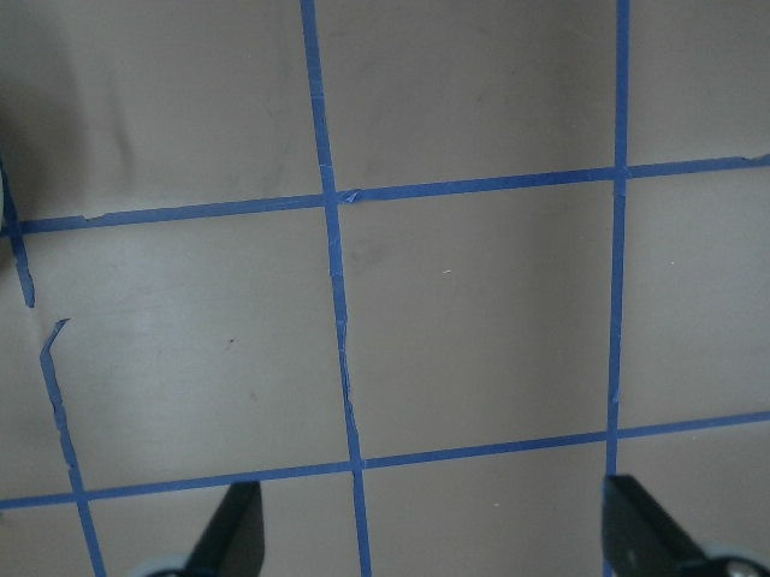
1. What two moves in the plane at right angles to the fingers would put the TCP in line with the pot at (3, 207)? Answer in millimeters.
307 millimeters left, 93 millimeters up.
2. What's the remaining forward stroke to the pot at (3, 207)? Answer in millimeters.
About 270 millimeters.
